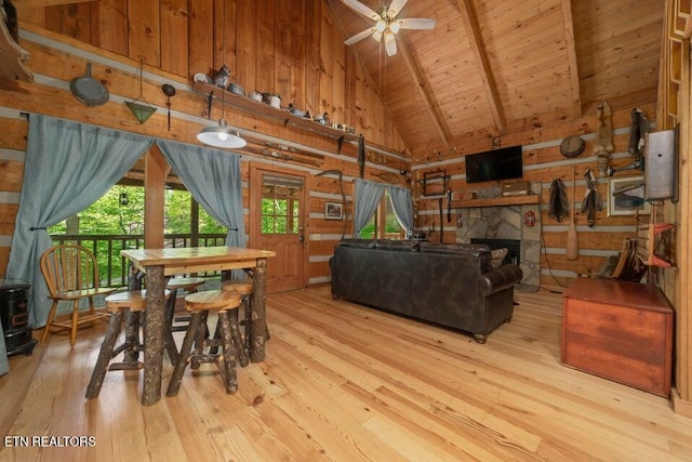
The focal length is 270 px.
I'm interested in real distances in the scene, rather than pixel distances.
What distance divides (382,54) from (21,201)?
5.88m

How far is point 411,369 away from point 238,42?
15.8 ft

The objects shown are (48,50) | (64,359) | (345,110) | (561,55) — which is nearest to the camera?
(64,359)

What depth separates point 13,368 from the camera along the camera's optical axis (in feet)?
6.41

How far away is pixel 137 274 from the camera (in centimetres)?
213

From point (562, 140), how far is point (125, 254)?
6422 millimetres

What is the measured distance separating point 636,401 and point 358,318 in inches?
87.7

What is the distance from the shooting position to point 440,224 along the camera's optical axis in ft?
20.5

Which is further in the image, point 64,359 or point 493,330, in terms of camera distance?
point 493,330

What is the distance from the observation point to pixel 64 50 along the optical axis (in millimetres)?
2773

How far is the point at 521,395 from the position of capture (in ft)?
5.62

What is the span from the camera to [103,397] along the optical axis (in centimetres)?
164

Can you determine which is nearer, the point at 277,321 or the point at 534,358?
the point at 534,358

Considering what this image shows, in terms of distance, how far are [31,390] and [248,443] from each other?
1.57 meters

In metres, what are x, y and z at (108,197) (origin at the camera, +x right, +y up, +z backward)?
(-5.26, 0.74, -5.92)

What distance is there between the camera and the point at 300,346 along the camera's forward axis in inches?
94.0

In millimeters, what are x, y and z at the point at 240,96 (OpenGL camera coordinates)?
(-1464, 1862, -3707)

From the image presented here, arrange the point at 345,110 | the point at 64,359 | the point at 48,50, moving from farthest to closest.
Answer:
the point at 345,110 → the point at 48,50 → the point at 64,359

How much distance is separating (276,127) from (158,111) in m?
1.62

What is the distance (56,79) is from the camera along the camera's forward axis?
2736 millimetres

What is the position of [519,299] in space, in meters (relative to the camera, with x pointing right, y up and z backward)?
(2.70, -1.06, -4.15)

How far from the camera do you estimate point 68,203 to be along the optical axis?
2705 mm
